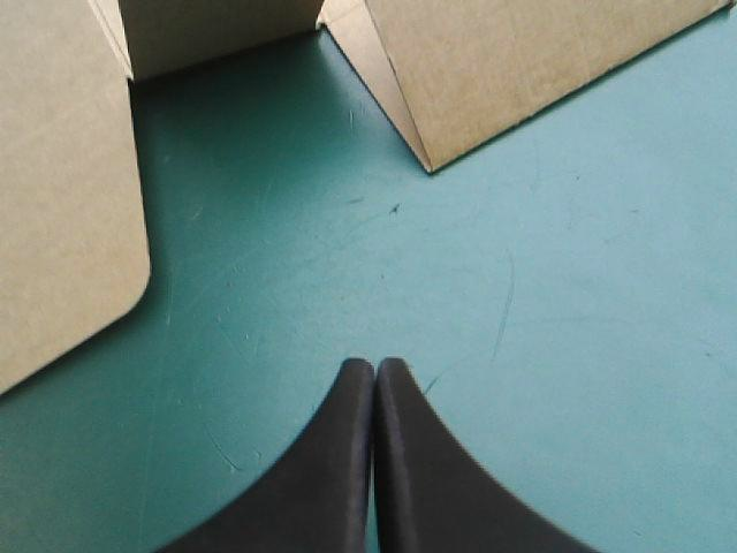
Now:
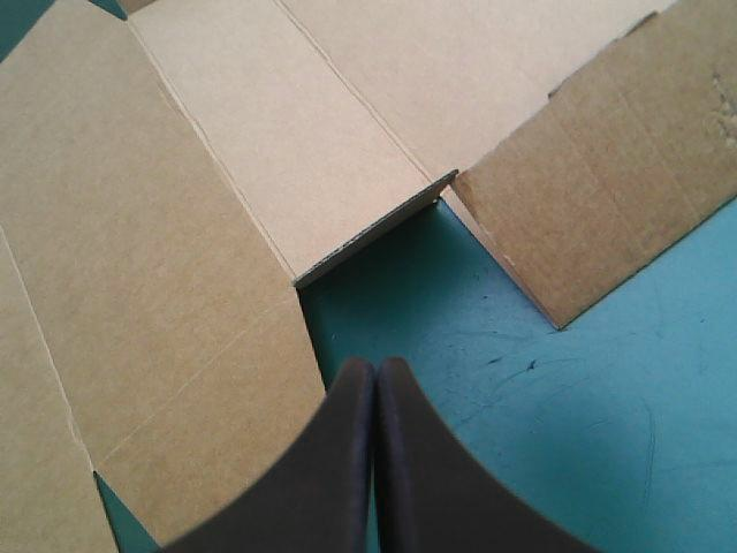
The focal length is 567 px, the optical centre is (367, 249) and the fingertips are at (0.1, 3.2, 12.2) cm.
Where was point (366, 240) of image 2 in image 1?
[227, 39]
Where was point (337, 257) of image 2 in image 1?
[188, 57]
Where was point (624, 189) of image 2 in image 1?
[525, 13]
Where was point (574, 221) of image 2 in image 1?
[468, 34]
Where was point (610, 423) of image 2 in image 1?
[470, 272]
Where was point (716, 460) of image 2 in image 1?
[571, 315]
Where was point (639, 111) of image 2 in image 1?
out of view
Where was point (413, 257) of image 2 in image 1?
[280, 83]
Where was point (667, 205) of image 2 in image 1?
[563, 48]
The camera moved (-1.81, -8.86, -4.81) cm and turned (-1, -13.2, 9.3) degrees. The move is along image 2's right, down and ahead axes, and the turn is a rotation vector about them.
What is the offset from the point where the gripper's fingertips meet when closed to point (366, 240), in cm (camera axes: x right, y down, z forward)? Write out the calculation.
Match in image 1: (227, 39)
Lens distortion: small
With the camera's turn undone = (227, 39) rotated by (1, 13.2, -9.3) degrees = (328, 50)
Shift in y = 50 - 240 = -190 px
Pixels from centre = 50 - 249 = -199 px
Depth = (focal length · move down - pixels from centre · move ahead) / shift = (567 · (-8.86) - (-199) · (-4.81)) / (-190) = (-5023.62 - 957.19) / (-190) = -5980.81 / (-190) = 31.5 cm
Right of the camera = (x - centre x) · depth / focal length = (366 - 367) · 31.5 / 567 = -0.1 cm
Down from the camera = (y - centre y) · depth / focal length = (240 - 249) · 31.5 / 567 = -0.5 cm
From the fingertips = (right, down, depth) - fingertips = (-0.1, -0.5, 31.5) - (0.1, 3.2, 12.2) = (-0.2, -3.7, 19.3) cm
Between the fingers? no
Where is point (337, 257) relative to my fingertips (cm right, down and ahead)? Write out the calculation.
Match in image 1: (188, 57)
Lens distortion: small
With the camera's turn undone = (188, 57) rotated by (1, 13.2, -9.3) degrees = (295, 76)
Shift in y = 76 - 257 = -181 px
Pixels from centre = 76 - 249 = -173 px
Depth = (focal length · move down - pixels from centre · move ahead) / shift = (567 · (-8.86) - (-173) · (-4.81)) / (-181) = (-5023.62 - 832.13) / (-181) = -5855.75 / (-181) = 32.4 cm
Right of the camera = (x - centre x) · depth / focal length = (337 - 367) · 32.4 / 567 = -1.7 cm
Down from the camera = (y - centre y) · depth / focal length = (257 - 249) · 32.4 / 567 = 0.5 cm
From the fingertips = (right, down, depth) - fingertips = (-1.7, 0.5, 32.4) - (0.1, 3.2, 12.2) = (-1.8, -2.7, 20.2) cm
Between the fingers? no
